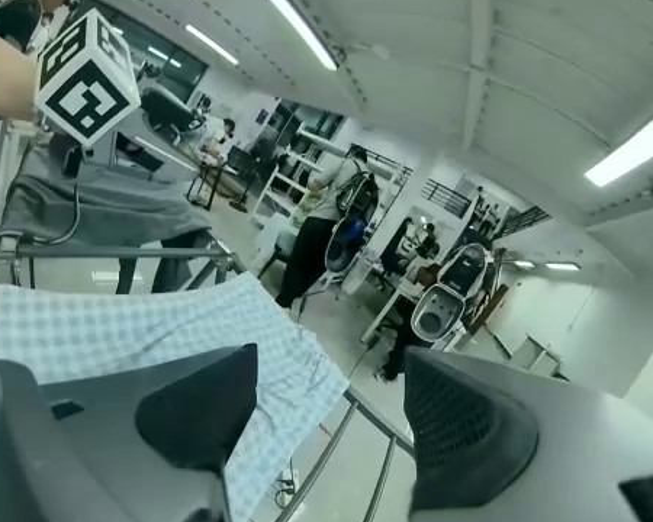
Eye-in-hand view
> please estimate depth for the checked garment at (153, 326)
10.2 in
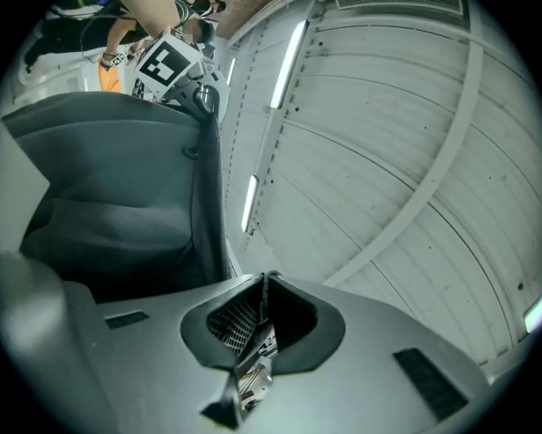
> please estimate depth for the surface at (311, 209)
65.4 in
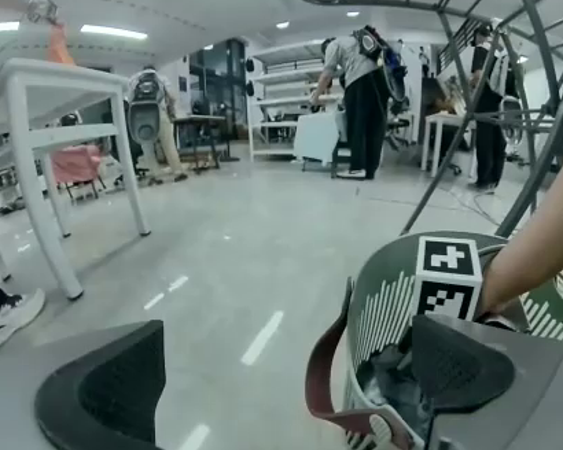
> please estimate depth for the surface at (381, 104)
62.7 in
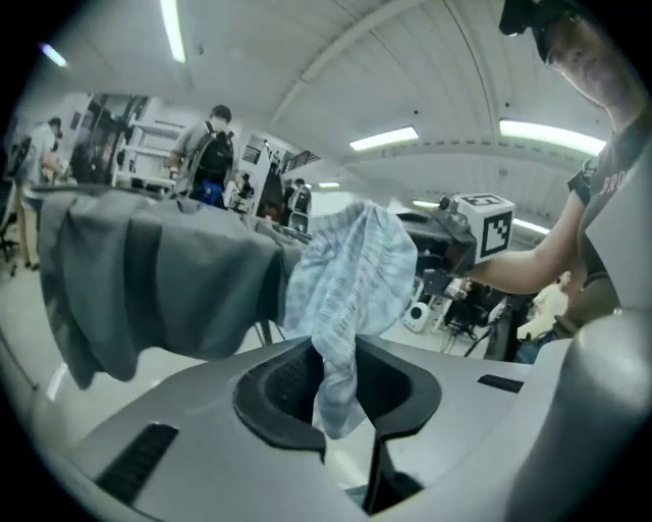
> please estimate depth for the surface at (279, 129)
103.1 in
